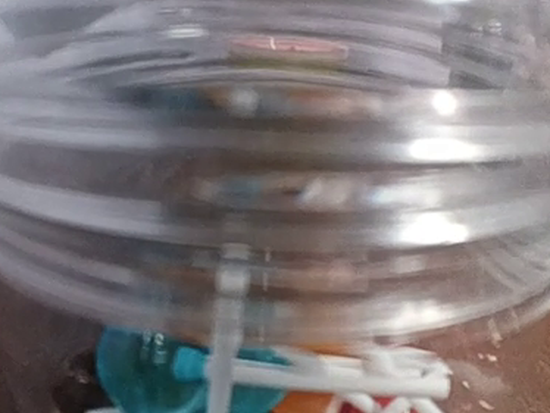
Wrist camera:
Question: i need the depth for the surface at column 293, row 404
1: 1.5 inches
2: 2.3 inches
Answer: 2

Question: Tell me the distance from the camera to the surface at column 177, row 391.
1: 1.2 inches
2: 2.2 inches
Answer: 2

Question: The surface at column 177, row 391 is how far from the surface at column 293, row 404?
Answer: 0.6 inches

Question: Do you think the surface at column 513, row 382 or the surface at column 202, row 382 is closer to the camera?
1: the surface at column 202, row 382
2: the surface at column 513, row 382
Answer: 1

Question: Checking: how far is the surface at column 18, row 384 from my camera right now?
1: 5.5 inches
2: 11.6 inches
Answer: 1

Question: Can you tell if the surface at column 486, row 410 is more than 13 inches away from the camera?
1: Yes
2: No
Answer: 2

